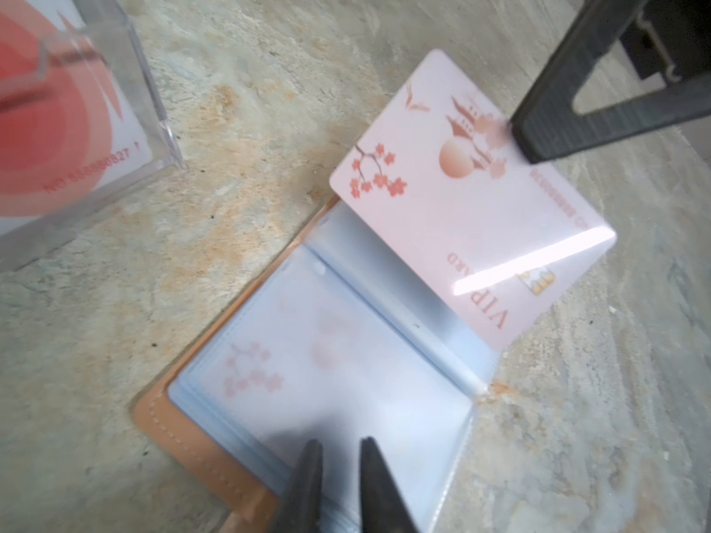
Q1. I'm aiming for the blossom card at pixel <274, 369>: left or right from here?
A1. I'd say left.

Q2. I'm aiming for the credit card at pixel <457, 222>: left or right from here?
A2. I'd say right.

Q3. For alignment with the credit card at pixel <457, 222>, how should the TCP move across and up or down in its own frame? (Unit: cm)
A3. Move 4 cm to the right and 6 cm up.

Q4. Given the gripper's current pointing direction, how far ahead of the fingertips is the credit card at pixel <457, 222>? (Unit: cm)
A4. Looks like 4 cm.

